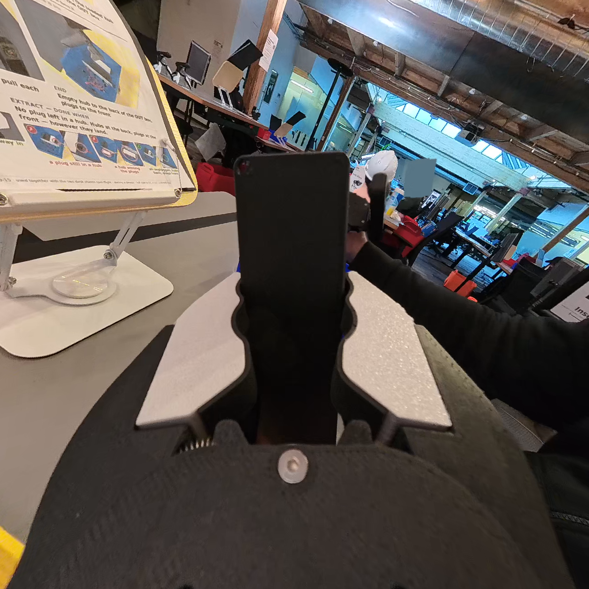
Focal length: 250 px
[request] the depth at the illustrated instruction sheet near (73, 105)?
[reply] 27.3 centimetres.
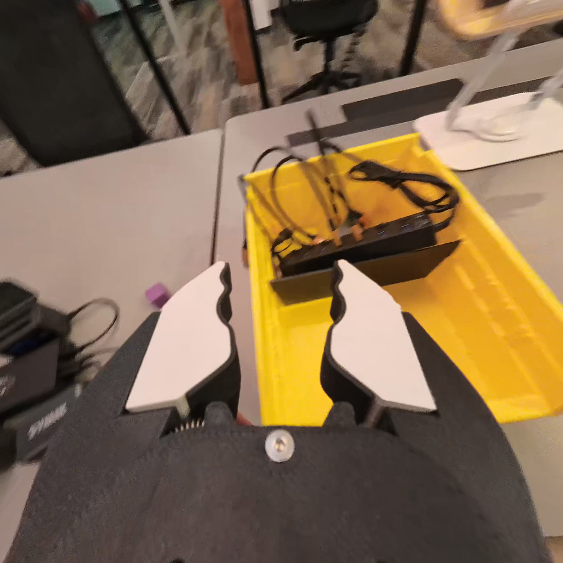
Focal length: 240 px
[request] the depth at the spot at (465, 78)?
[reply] 50.2 centimetres.
